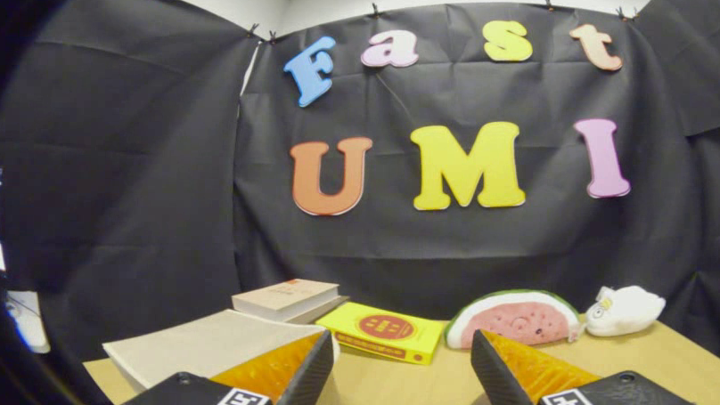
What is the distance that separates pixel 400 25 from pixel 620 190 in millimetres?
1147

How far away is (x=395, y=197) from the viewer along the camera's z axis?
942 millimetres

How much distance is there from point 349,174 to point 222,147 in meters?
0.613

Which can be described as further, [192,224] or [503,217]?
[192,224]

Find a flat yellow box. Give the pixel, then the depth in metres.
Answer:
(381, 332), 0.552 metres

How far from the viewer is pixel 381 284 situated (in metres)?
0.915

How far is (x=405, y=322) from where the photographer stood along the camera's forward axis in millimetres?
599

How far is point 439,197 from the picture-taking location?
88.5 cm

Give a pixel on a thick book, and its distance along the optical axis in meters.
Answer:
(287,297), 0.690 meters

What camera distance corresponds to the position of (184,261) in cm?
94.4

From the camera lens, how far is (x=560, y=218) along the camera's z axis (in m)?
0.718

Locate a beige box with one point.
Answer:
(204, 347)

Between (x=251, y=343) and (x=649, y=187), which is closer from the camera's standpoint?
(x=251, y=343)

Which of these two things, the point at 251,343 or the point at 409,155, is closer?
the point at 251,343

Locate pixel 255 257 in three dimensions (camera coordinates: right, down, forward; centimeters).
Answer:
(-44.6, 25.8, 112.7)

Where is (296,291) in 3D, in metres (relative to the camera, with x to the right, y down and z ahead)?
(-0.187, 0.283, 0.761)

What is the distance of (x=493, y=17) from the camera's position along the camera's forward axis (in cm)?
84.7

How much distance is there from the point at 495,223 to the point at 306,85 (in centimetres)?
98.7

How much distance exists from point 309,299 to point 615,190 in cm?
100.2

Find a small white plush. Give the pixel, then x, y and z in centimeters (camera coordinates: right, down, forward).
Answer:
(625, 311), at (54.8, 27.5, 36.3)

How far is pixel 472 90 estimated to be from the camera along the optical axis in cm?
86.6

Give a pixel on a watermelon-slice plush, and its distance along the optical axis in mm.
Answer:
[516,319], 477 mm
